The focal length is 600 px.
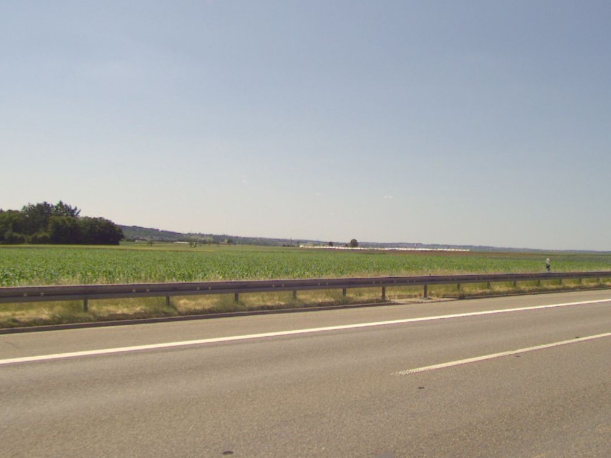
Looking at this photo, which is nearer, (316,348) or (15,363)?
(15,363)

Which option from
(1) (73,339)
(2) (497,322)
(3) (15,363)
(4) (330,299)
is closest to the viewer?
(3) (15,363)

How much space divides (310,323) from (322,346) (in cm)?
302

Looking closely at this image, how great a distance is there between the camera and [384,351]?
30.2 ft

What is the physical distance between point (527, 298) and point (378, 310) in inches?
293

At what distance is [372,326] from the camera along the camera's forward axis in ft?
40.6

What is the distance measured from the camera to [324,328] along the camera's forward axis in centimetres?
1196

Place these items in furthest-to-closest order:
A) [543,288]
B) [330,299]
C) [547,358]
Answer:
[543,288], [330,299], [547,358]

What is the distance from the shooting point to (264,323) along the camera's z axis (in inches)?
496

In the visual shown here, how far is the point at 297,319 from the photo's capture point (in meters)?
13.5

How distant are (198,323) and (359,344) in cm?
428

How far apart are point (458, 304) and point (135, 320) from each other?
9.90 meters

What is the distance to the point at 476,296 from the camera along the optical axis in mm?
21336

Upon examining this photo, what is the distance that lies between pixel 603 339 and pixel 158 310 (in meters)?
9.06

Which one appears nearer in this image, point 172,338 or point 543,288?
point 172,338

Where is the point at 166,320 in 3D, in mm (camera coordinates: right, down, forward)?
(-3103, 1974, 13239)

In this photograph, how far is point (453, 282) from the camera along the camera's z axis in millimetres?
22128

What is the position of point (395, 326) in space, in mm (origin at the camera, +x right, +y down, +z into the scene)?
(1874, 1954, 12360)

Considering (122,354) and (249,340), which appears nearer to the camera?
(122,354)

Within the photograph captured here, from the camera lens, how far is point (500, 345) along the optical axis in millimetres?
9958

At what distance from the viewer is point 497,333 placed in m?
11.4

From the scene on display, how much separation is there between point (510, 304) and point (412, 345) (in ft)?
31.2

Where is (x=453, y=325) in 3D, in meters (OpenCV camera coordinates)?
(3.12, 1.97, 12.58)
